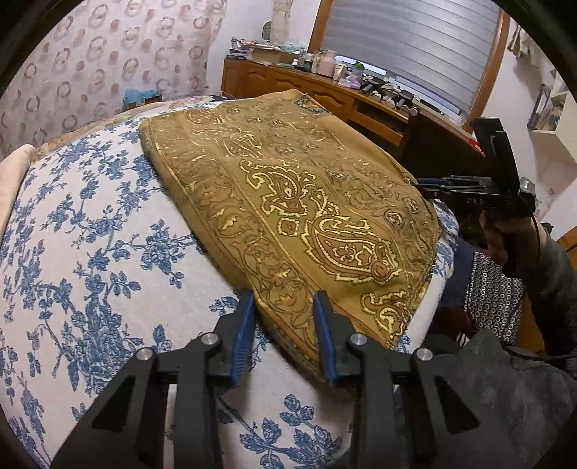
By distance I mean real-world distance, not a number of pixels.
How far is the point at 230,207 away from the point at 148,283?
81mm

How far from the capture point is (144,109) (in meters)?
0.983

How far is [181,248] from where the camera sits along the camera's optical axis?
0.491 feet

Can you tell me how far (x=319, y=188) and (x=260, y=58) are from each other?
1887mm

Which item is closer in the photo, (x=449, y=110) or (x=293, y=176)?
(x=293, y=176)

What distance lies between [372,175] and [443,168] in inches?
27.09

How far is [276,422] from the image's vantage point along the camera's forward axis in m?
0.089

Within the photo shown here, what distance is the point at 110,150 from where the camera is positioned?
21.2 centimetres

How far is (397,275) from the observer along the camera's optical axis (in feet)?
0.496

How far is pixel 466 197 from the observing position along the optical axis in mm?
185

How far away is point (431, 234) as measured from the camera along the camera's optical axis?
0.201m

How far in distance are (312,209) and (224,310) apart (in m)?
0.101

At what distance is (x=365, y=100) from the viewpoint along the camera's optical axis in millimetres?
1058

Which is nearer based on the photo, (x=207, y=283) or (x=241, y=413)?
(x=241, y=413)

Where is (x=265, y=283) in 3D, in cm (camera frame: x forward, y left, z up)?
(12.9, 1.2, -2.6)

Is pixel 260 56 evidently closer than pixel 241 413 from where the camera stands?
No

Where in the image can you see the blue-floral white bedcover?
(90, 235)

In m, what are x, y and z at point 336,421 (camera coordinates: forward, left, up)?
(0.093, -0.029, -0.106)
